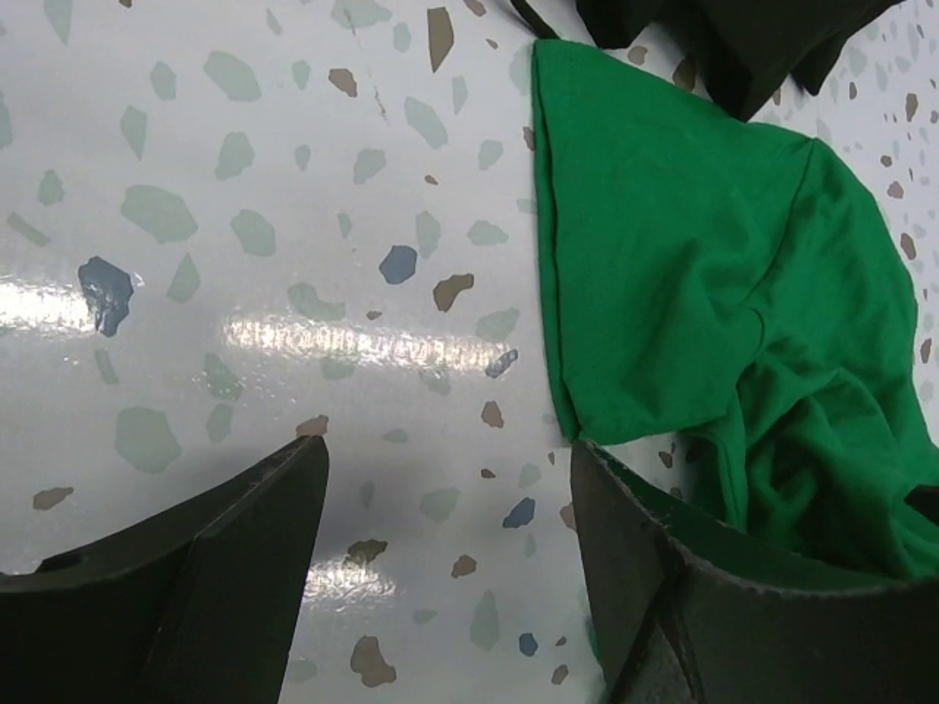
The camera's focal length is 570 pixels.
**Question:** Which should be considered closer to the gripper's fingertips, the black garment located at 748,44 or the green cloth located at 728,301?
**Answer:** The green cloth.

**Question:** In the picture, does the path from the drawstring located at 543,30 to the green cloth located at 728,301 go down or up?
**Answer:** Down.

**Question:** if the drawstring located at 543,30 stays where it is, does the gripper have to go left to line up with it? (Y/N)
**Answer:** N.

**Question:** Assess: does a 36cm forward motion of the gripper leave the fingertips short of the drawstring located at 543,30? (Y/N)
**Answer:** N.

